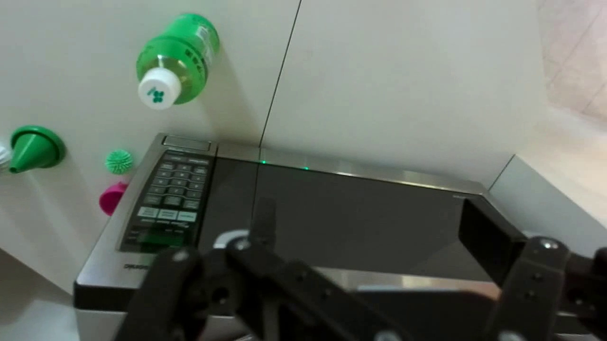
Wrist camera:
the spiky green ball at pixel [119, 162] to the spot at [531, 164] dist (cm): 68.5
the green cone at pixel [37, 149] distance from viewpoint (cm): 49.5
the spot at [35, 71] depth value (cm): 47.1
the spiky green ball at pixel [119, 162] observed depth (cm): 52.8
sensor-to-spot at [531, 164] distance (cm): 61.1
